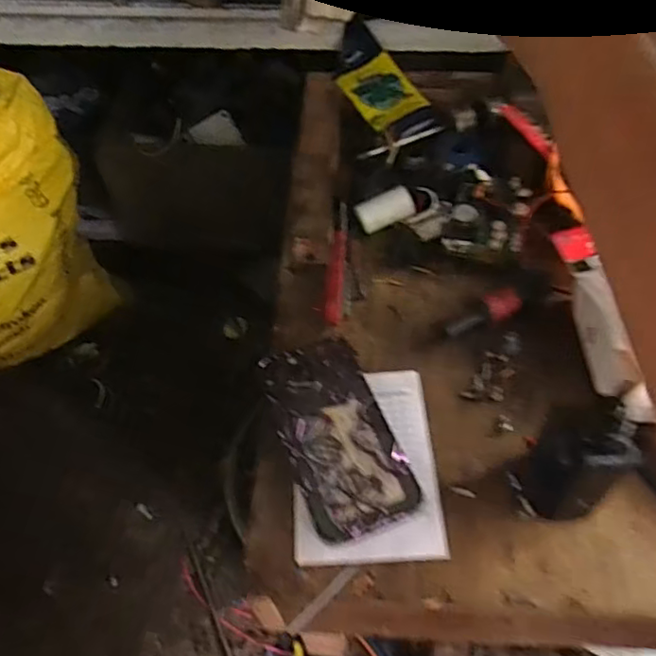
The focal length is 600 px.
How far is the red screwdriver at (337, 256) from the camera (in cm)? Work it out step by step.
Opposite edges: (339, 202), (333, 327)
True span parallel to the image plane ~ 11.5 cm
Span in pixels = sqrt((339 - 333)**2 + (327 - 202)**2) = 125 px
Depth = focal length * true span / span in pixels = 600 * 11.5 / 125 = 55.2 cm
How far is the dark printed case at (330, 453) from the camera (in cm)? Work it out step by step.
Opposite edges: (296, 349), (376, 530)
True span parallel to the image plane ~ 15.0 cm
Span in pixels = sqrt((376 - 296)**2 + (530 - 349)**2) = 198 px
Depth = focal length * true span / span in pixels = 600 * 15.0 / 198 = 45.5 cm
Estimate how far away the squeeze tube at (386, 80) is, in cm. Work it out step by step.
Opposite edges: (347, 23), (436, 131)
True span parallel to the image plane ~ 15.9 cm
Span in pixels = sqrt((436 - 347)**2 + (131 - 23)**2) = 140 px
Depth = focal length * true span / span in pixels = 600 * 15.9 / 140 = 68.1 cm
